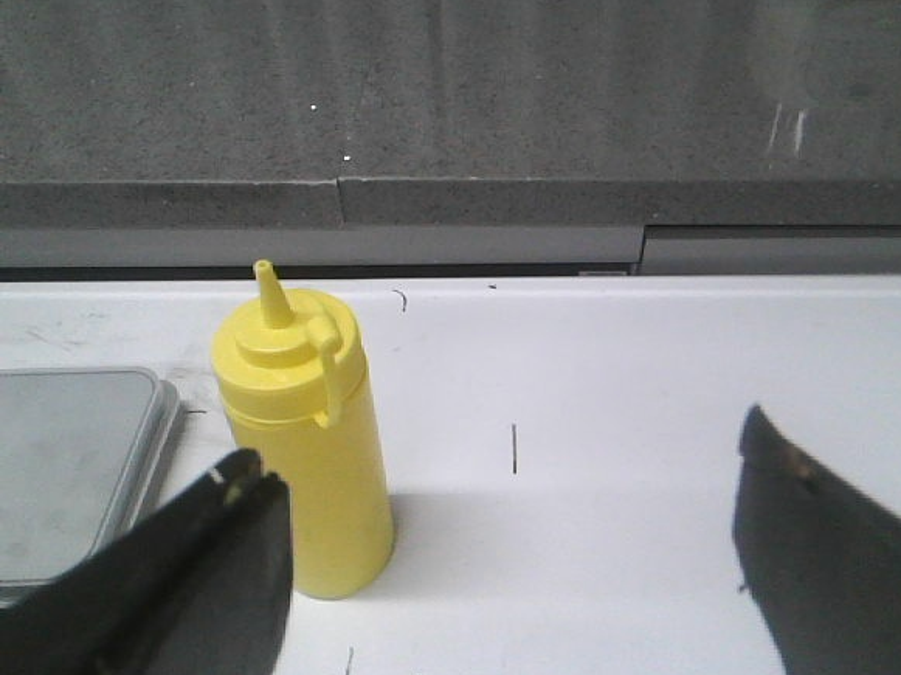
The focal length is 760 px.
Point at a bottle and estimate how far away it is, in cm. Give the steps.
Pixel: (287, 354)
Edges: (239, 445), (372, 410)
Size in pixels = √((372 − 239)² + (445 − 410)²) = 138 px
Actual size ≈ 5.6 cm
Distance from the camera = focal length × actual size / size in pixels = 760 × 5.6 / 138 = 30.8 cm
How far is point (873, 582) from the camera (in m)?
0.077
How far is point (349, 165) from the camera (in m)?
0.543
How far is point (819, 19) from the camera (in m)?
0.745
